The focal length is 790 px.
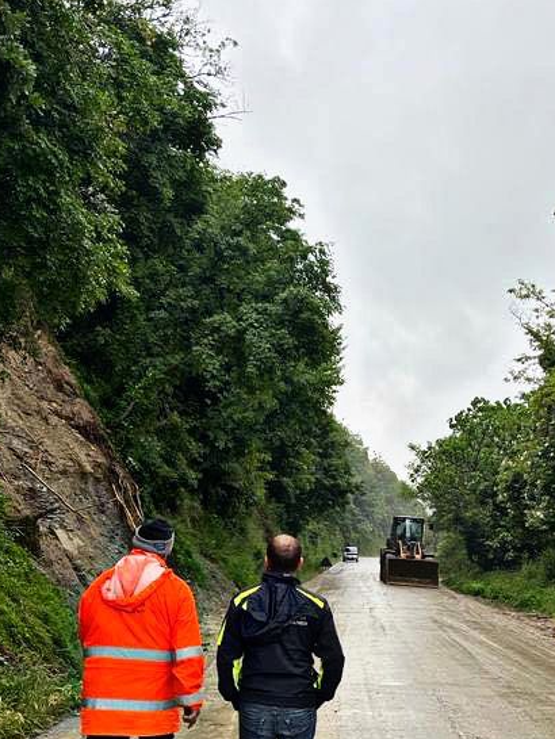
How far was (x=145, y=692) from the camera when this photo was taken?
14.0 feet

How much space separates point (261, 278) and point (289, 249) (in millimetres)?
1565

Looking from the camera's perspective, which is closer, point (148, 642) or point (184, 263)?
point (148, 642)

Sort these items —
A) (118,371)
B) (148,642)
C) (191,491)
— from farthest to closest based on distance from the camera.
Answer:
(191,491) → (118,371) → (148,642)

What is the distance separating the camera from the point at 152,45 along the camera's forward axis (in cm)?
1812

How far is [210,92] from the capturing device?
21442mm

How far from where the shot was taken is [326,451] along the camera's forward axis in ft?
135

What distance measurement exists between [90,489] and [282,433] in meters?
13.8

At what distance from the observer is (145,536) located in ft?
15.4

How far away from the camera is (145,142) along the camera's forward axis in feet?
62.2

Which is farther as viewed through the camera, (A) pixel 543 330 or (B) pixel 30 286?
(A) pixel 543 330

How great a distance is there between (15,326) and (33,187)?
365 cm

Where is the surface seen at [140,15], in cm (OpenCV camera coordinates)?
(-302, -777, 1938)

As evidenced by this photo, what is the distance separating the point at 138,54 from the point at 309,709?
13.5m

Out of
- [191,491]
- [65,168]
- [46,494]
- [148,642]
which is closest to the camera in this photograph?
[148,642]

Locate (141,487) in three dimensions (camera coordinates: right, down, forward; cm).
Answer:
(-306, 270, 1785)

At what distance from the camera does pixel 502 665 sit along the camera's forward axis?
11.1 metres

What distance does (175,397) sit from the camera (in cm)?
2041

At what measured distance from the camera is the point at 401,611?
20.1 meters

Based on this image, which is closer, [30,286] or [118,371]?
[30,286]

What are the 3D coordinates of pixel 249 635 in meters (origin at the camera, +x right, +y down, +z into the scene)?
(-0.16, 1.44, 4.15)

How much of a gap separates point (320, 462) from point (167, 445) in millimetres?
22008

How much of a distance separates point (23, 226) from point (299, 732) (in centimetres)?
624
